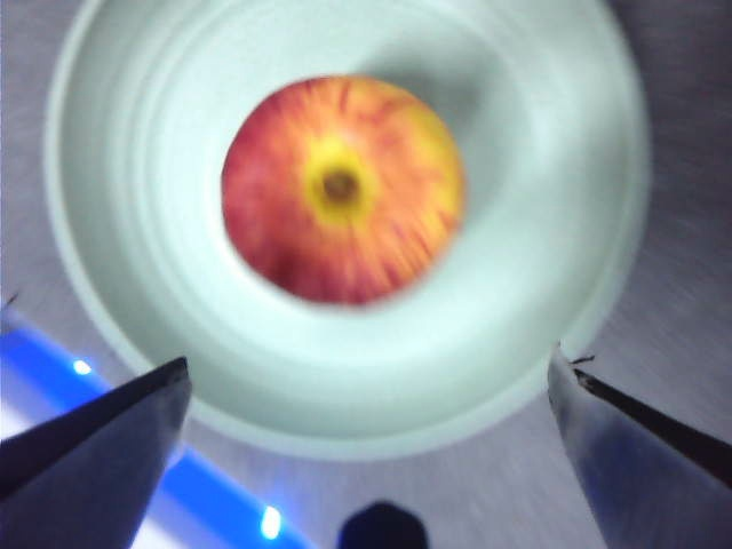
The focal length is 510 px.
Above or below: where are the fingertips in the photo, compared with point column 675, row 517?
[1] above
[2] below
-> [1]
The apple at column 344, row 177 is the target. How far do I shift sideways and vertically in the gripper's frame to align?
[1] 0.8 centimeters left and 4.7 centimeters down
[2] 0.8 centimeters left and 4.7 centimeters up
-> [2]
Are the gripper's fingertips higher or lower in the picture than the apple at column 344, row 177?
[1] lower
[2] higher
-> [1]
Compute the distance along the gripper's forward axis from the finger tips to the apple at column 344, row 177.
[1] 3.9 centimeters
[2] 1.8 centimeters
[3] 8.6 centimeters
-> [2]
